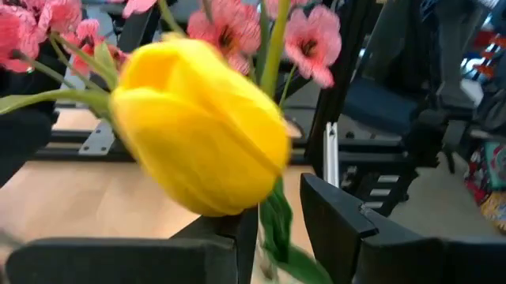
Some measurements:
Query: How far are the pincers' tips from the green stem located at (62,57)? Give it in mm. No need to be exact.
Result: 298
Query: How far sideways, vertically and forward or back is the yellow tulip located at (199,122) from the tool tip? Give it in mm. No need to be exact.
Result: left 23, up 40, back 38
